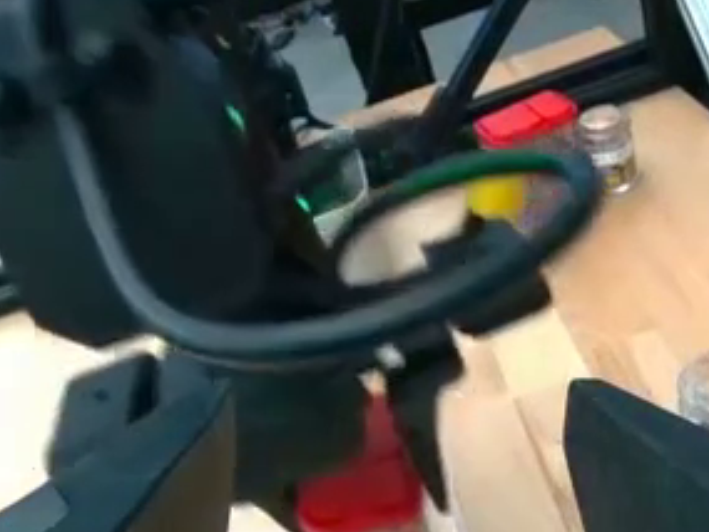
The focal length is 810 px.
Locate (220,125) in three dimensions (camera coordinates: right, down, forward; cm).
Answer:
(-2.8, -2.9, 16.6)

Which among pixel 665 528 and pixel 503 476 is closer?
pixel 665 528

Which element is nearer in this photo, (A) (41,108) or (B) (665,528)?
(B) (665,528)

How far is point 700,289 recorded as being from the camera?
507 mm

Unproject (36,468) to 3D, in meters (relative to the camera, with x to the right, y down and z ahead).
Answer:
(-0.229, 0.146, 0.565)

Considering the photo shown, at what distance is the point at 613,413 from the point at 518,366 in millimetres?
419

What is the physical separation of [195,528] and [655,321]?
0.457 meters

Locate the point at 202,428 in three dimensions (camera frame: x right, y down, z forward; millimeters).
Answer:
(-17, 18, 88)

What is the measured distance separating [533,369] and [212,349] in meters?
0.375

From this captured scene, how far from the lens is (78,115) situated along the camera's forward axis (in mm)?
162

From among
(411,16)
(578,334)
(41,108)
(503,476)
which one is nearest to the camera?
(41,108)

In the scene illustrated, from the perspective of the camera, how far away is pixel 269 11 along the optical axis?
96.4 centimetres

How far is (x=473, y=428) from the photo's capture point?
472 millimetres

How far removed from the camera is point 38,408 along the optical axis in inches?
24.57

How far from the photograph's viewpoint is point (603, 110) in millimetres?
605

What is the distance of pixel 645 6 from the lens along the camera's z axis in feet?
2.256

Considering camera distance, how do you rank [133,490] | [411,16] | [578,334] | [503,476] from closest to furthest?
[133,490] → [503,476] → [578,334] → [411,16]

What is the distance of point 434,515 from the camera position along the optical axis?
0.424 m

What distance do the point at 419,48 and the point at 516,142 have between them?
47.2 centimetres

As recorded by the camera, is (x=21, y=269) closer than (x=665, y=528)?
No

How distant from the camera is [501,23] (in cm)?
67.8

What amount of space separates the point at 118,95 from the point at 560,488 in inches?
13.24

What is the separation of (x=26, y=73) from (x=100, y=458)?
10.5cm
